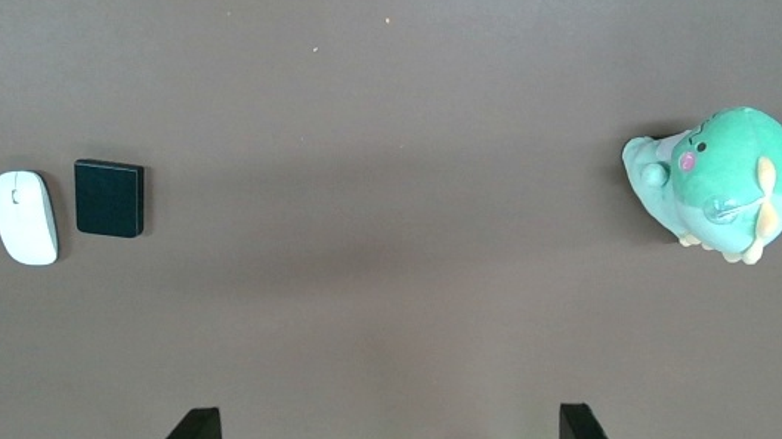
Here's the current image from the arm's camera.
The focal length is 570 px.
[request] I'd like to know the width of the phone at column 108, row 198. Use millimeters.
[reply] About 78 mm, judging by the image.
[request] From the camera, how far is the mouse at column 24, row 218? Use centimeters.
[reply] About 64.9 cm from the camera.
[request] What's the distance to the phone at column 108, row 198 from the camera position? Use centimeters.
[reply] About 64.3 cm.
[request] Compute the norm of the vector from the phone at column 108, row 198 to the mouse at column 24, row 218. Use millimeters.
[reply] ~103 mm
